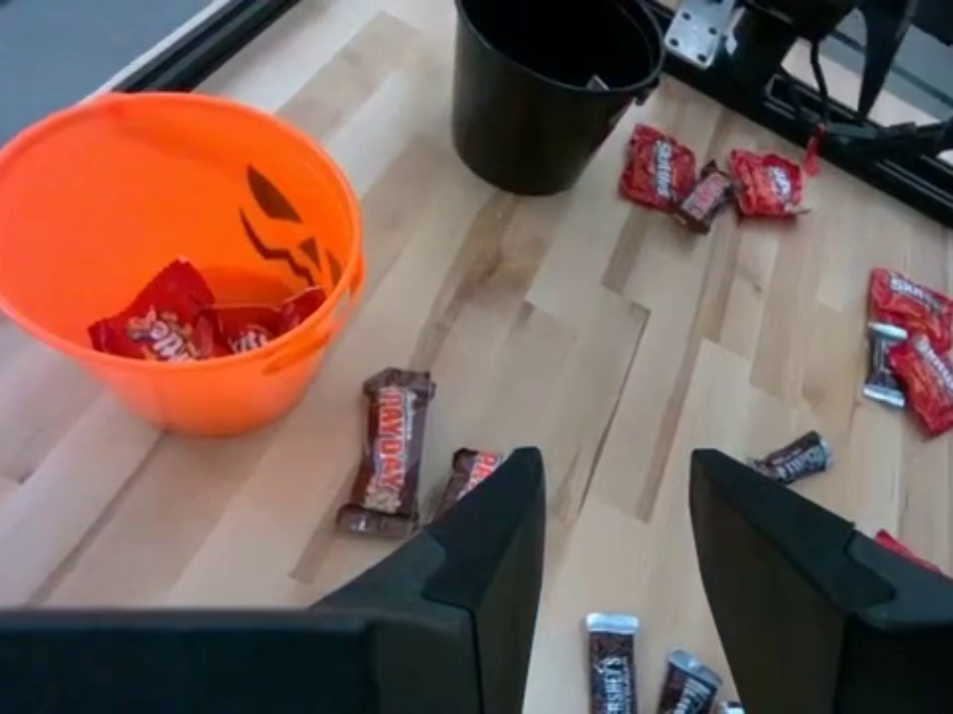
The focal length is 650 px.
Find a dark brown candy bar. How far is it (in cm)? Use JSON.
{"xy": [378, 512], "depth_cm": 33.7}
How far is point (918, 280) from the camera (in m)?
0.598
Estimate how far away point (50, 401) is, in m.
0.326
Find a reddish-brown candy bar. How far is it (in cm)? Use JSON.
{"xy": [161, 330], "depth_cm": 34.0}
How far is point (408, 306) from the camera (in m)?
0.417
